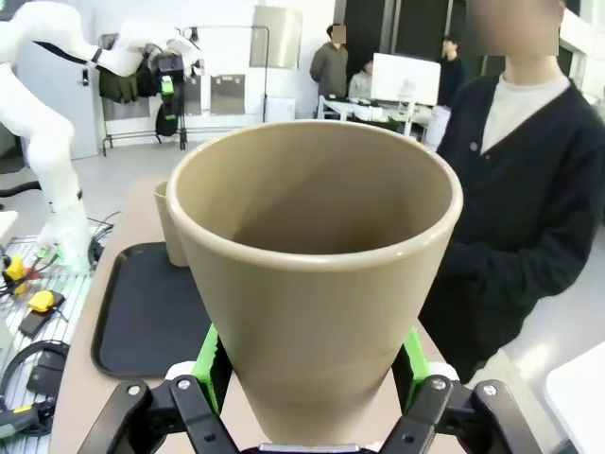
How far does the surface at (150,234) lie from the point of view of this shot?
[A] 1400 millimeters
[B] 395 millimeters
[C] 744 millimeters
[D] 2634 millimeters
C
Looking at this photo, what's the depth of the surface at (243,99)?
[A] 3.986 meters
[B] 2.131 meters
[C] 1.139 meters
A
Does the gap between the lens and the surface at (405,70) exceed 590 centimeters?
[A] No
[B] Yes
A
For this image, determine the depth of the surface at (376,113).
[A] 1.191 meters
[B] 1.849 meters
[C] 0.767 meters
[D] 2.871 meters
D
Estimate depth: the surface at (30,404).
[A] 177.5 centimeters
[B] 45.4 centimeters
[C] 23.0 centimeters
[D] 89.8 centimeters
B
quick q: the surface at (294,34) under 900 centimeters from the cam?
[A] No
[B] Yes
B
